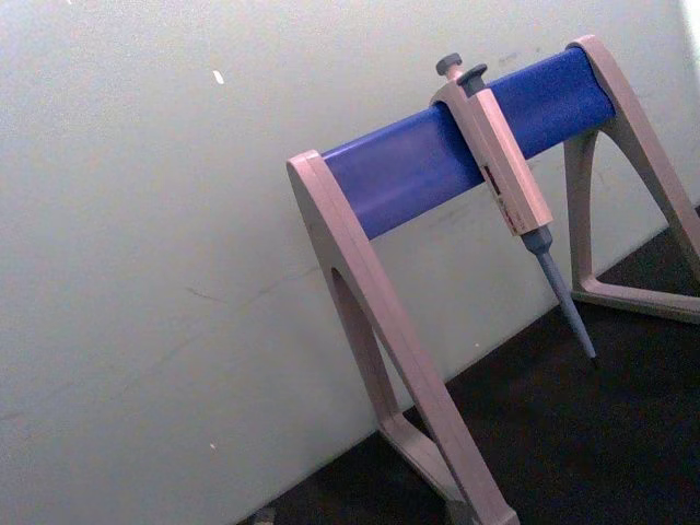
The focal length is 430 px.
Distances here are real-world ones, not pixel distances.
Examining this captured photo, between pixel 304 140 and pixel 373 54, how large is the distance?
4.70 inches

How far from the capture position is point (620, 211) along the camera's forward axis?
0.586 metres

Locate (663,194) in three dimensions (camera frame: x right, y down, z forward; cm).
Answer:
(25.2, -5.0, 34.5)

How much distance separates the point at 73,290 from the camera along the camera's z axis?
378mm

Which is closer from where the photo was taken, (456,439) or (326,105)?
(456,439)

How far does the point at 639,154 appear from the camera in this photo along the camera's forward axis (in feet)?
1.137

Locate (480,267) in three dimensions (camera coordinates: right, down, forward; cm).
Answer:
(15.5, 1.4, 51.9)

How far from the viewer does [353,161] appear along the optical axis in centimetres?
29.5

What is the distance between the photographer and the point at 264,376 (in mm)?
447

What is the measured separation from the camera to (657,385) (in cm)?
35.9

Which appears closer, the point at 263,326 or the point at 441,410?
the point at 441,410

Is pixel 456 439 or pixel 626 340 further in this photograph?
pixel 626 340

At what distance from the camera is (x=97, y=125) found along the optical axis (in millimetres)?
370

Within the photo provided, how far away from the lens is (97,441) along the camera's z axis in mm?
400

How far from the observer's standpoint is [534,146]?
332 millimetres

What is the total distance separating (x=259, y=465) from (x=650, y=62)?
0.723 metres

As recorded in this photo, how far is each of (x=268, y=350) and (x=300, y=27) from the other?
0.325m

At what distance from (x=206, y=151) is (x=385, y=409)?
1.000ft

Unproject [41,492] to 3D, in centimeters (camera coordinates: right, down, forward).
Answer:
(-28.3, 21.5, 38.9)

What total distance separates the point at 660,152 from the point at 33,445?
59.3cm

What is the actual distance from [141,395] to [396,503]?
10.10 inches
